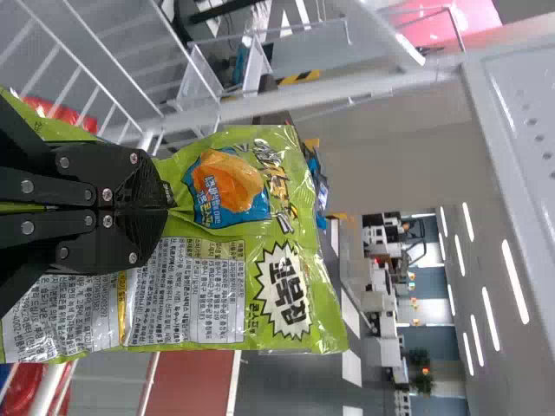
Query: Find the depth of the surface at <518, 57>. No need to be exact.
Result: 11 in.
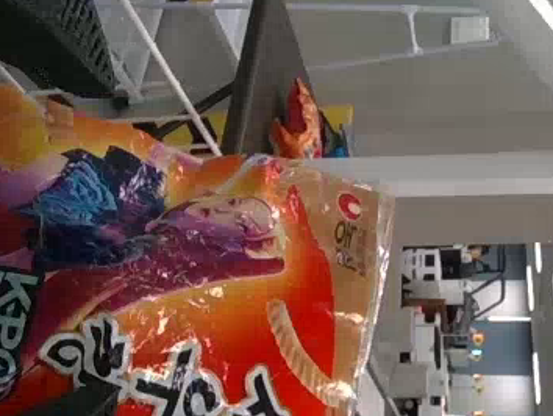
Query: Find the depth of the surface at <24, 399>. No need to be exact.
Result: 8 in.
